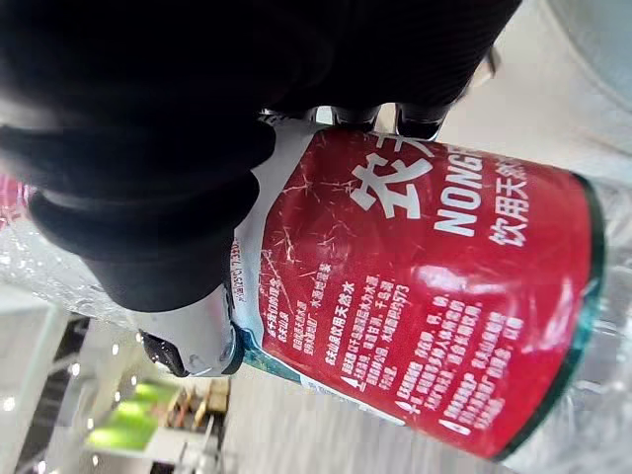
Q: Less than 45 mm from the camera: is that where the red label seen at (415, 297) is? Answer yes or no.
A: no
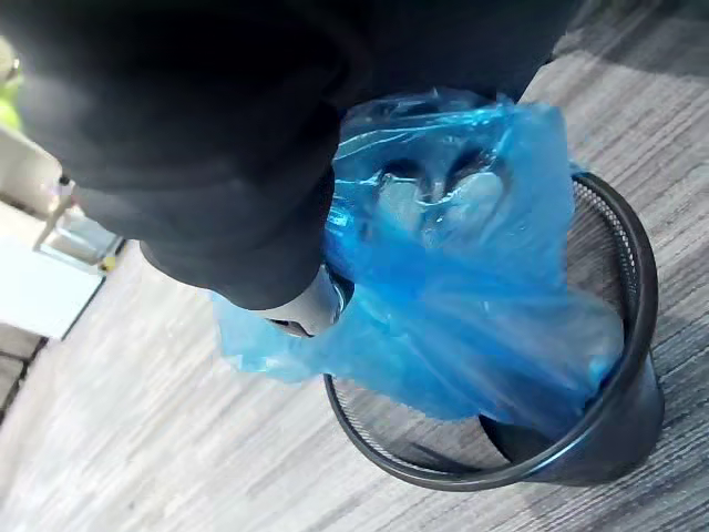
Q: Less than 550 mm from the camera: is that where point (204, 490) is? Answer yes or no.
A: no
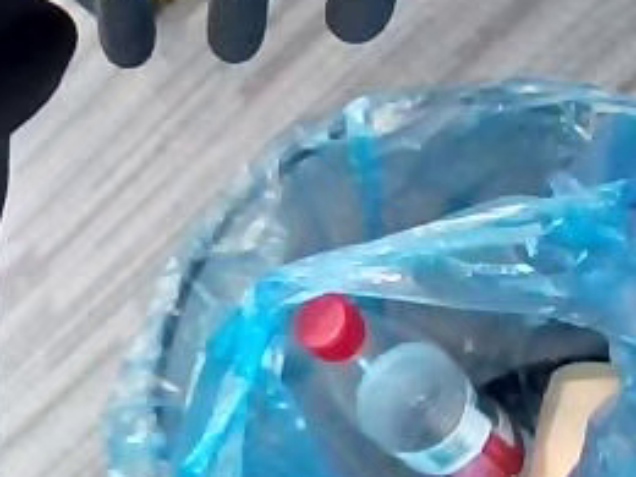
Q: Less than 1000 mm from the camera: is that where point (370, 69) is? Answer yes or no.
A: yes
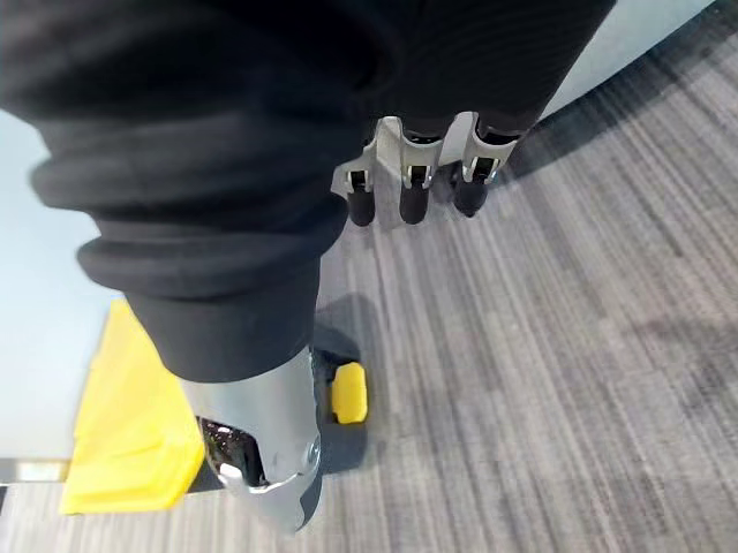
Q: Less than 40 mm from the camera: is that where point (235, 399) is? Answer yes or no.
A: no
